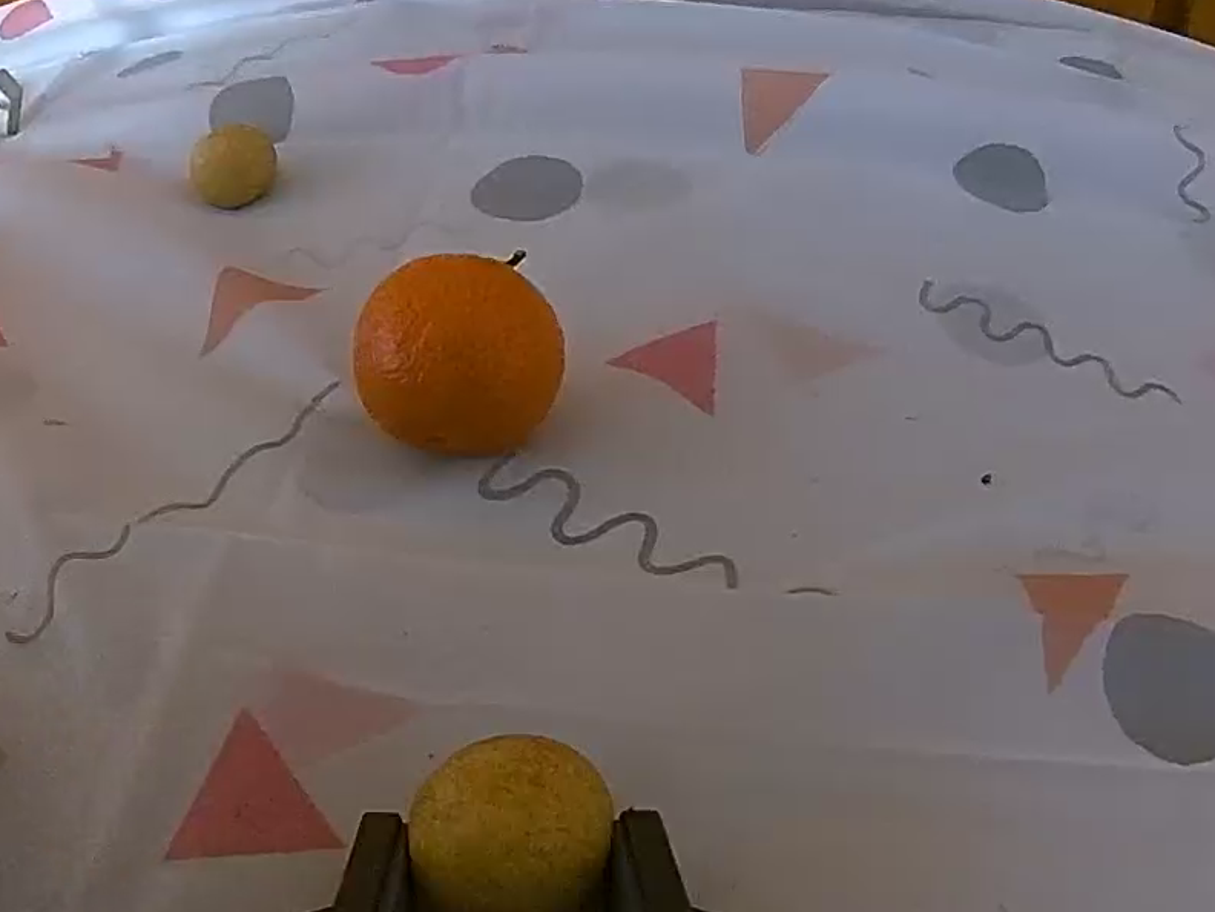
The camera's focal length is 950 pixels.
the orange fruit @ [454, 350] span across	1.5 inches.
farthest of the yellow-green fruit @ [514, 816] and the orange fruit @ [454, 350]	The orange fruit.
